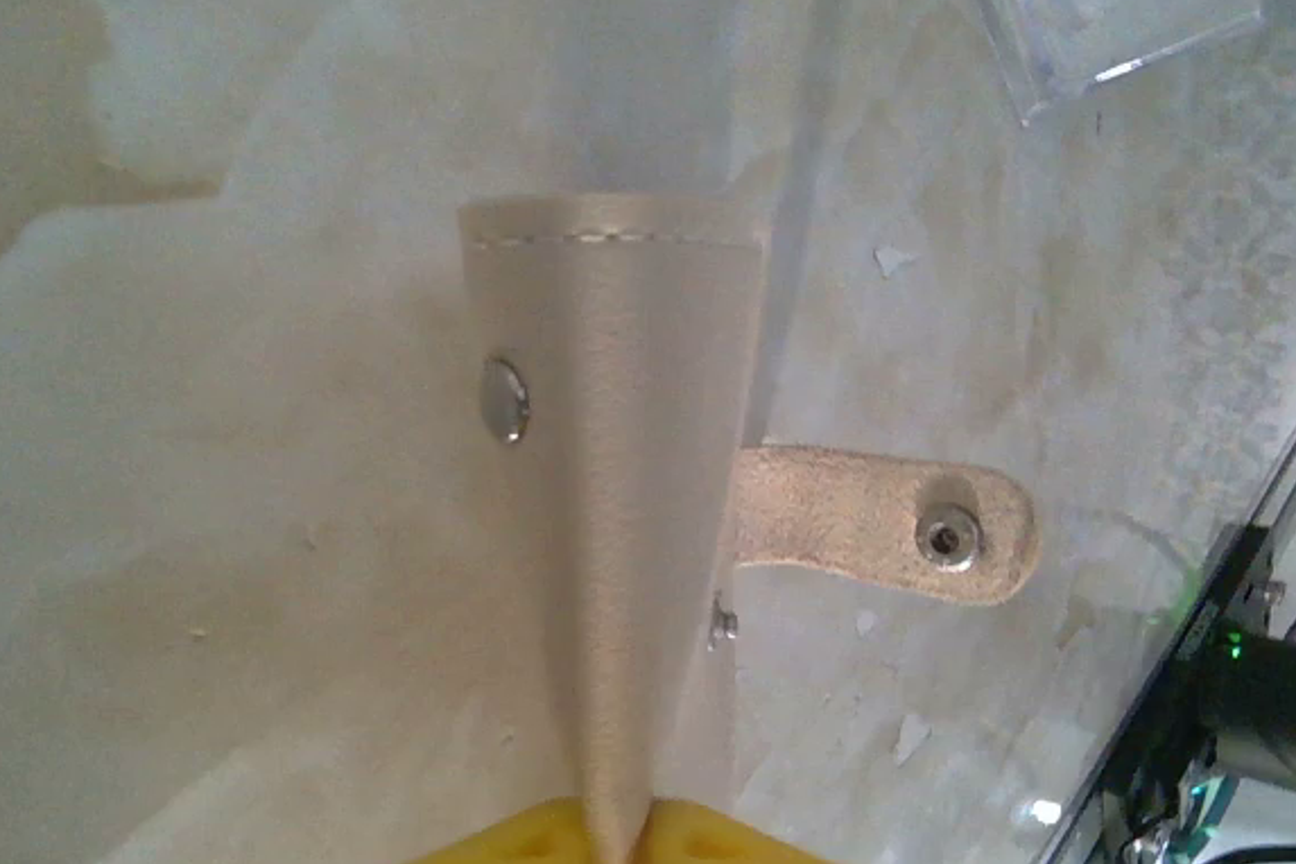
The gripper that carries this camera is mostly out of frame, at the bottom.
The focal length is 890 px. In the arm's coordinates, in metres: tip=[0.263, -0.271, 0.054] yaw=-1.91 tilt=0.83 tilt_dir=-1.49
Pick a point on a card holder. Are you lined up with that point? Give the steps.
Card holder: pixel (620, 426)
Where the gripper would land if lowered vertically: (415, 741)
Error right in the picture ≈ -0.005 m (measured parallel to the ground, though from here the point appears right of the landing spot)
Error up in the picture ≈ 0.045 m
Picture right, in the arm's axes = (cos(yaw), sin(yaw)) = (cos(-1.91), sin(-1.91)) = (-0.333, -0.943)
Picture up, in the arm's axes = (-sin(yaw), cos(yaw)) = (0.943, -0.333)
Move = error right × picture right + error up × picture up = -0.005 × (-0.333, -0.943) + 0.045 × (0.943, -0.333) = (0.044, -0.010) m
Goal = tip + move = (0.263, -0.271) + (0.044, -0.010) = (0.307, -0.281) m
Length of the move = √(0.044² + (-0.010)²) = 0.045 m
Lined up (within 0.02 m)? 0.045 ≥ 0.02, so no
